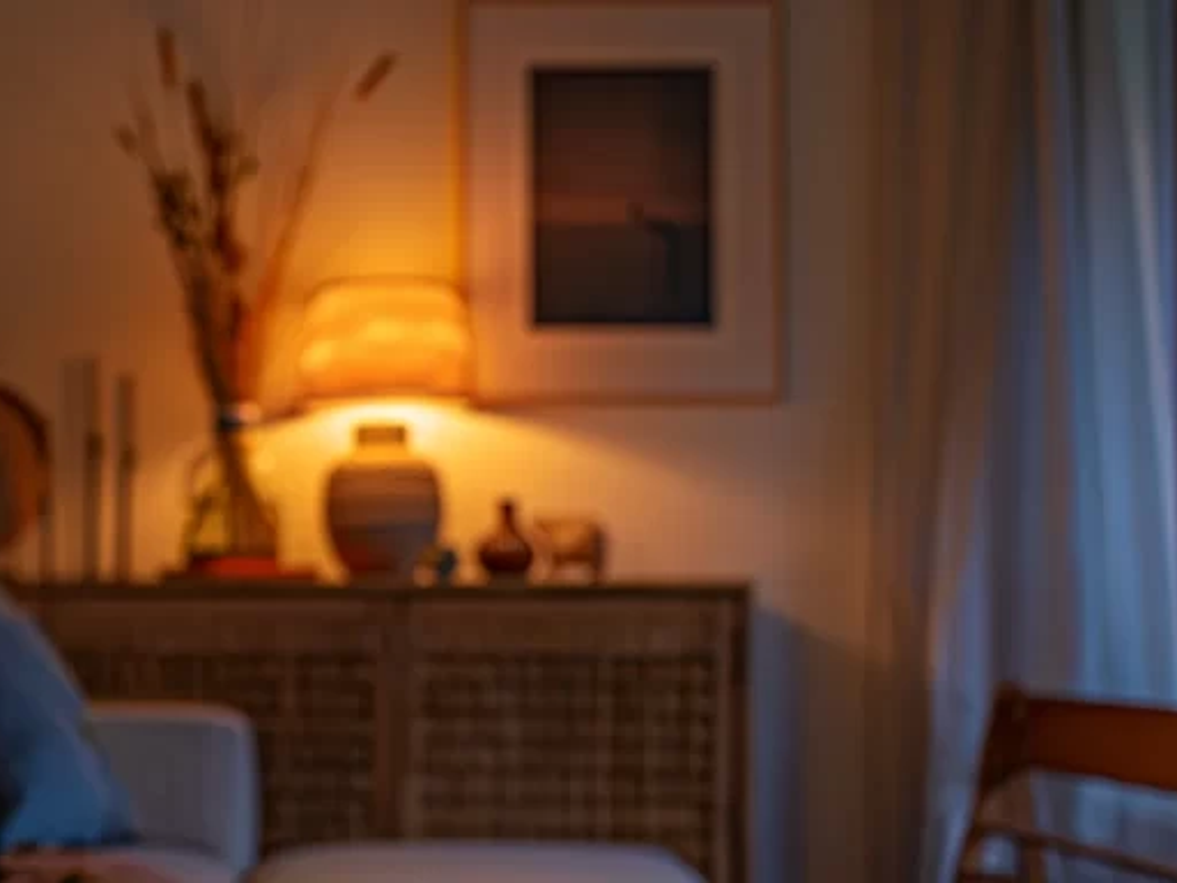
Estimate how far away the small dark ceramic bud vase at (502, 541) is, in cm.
437.9
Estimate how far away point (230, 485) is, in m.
4.469
